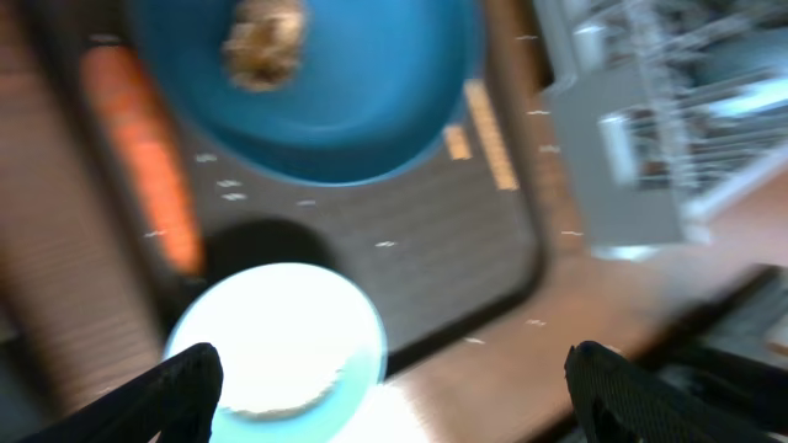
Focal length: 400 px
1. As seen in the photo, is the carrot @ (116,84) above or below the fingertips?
above
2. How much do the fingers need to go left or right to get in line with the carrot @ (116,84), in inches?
6.1 inches left
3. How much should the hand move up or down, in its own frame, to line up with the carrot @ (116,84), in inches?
1.7 inches up
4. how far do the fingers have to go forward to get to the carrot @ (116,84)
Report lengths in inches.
6.2 inches
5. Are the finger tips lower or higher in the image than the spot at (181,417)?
higher
